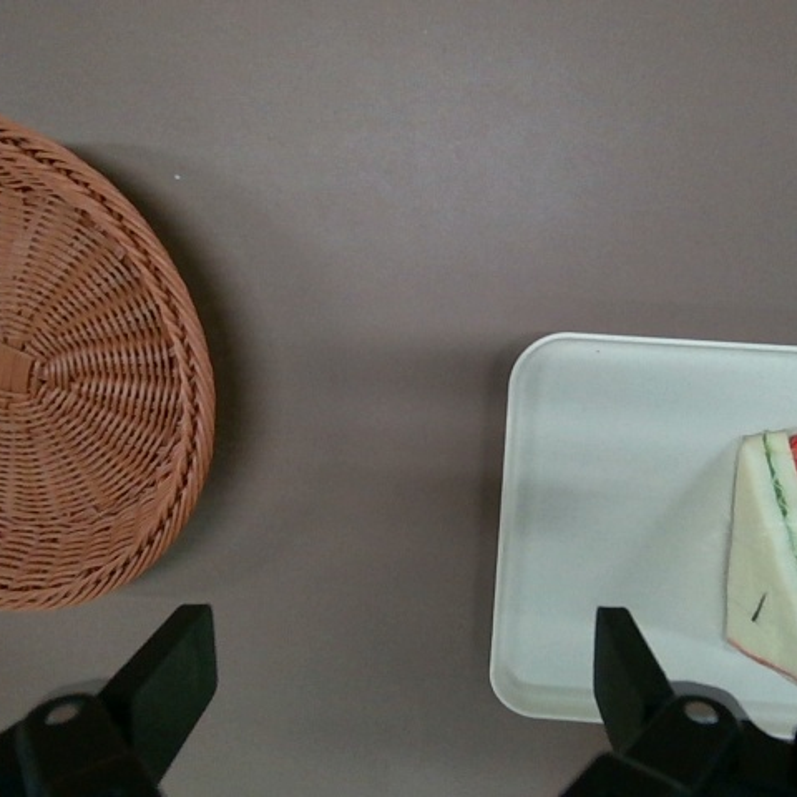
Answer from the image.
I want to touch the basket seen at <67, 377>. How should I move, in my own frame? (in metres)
Left by 0.232m, up by 0.030m, forward by 0.249m
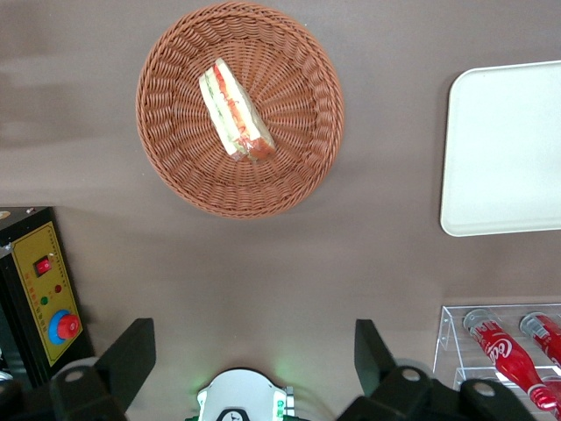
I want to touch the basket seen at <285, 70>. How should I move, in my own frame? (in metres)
Right by 0.018m, up by 0.203m, forward by 0.364m
